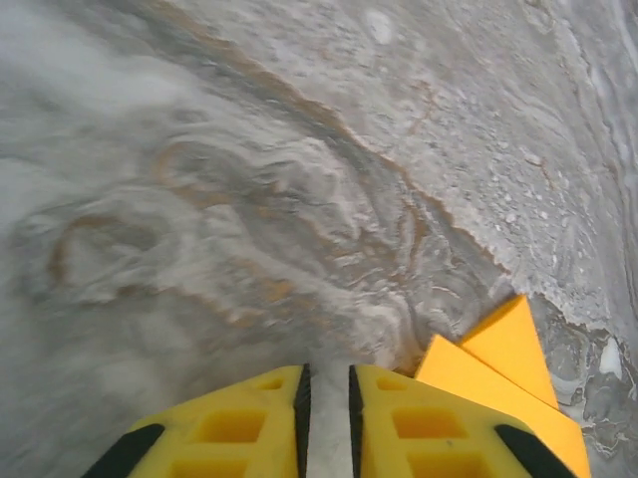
Query: Order the orange paper at (498, 368) and the spot at pixel (61, 207) by distance to the camera: which is closest?
Result: spot at pixel (61, 207)
Query: I need to know which is nearer the camera, the spot at pixel (546, 151) or the spot at pixel (203, 282).
Result: spot at pixel (203, 282)
Query: What depth does the camera see the spot at pixel (312, 97) at (millimetres)? Number only.
Result: 104
Query: Camera-to-spot at pixel (258, 138) range (millimetres)? Number only.
Result: 95
Query: Next, the distance between the orange paper at (498, 368) and the spot at pixel (276, 25). Give it in millimetres. Number only.
Result: 126
Query: Tell me how far into the scene the spot at pixel (276, 25) sits, measured from the camera. Give it in millimetres. Number only.
Result: 99
Query: Depth estimate for the spot at pixel (390, 332), please. Give it in millimetres. Number only.
Result: 113
Query: Estimate how far the spot at pixel (390, 332) lies from the spot at pixel (61, 207) in the physical scene. Give it in millimetres. Number only.
Result: 86
